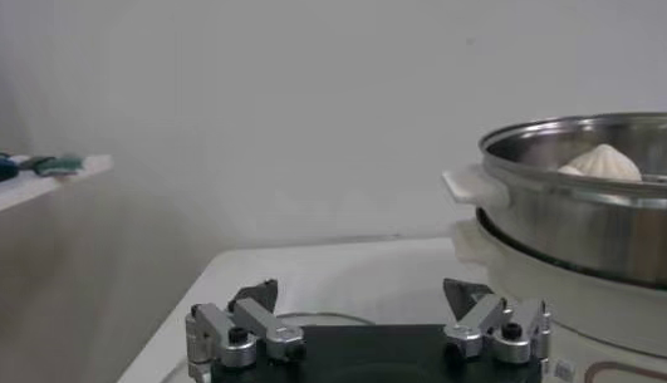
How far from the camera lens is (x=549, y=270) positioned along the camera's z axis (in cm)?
31.8

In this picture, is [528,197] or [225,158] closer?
[528,197]

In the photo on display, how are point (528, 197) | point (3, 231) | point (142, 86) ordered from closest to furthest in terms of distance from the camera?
point (528, 197)
point (142, 86)
point (3, 231)

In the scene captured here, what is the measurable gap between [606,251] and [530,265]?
0.193 feet

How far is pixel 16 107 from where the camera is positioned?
736 mm

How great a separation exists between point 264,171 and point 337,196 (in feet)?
0.448

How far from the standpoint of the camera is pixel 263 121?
0.711m

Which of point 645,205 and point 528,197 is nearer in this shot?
point 645,205

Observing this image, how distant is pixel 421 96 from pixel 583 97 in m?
0.261

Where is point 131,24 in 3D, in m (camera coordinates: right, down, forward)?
(-0.333, -0.275, 0.682)

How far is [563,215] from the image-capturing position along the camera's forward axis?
0.993 ft

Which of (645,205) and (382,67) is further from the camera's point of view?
(382,67)

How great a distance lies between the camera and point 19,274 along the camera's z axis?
2.739 ft

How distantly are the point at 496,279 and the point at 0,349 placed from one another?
104.4cm

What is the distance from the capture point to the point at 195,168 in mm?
745

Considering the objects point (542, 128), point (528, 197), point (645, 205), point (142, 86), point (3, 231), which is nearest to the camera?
point (645, 205)

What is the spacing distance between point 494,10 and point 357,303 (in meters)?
0.488

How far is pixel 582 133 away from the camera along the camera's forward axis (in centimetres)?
47.4

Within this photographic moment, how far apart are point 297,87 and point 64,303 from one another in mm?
654

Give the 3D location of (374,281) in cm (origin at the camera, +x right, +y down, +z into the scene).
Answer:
(6.2, 13.4, 61.3)

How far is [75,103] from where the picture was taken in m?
0.726

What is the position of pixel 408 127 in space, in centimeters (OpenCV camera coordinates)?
(12.7, -10.7, 69.7)

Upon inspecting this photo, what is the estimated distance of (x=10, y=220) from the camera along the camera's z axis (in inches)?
31.53
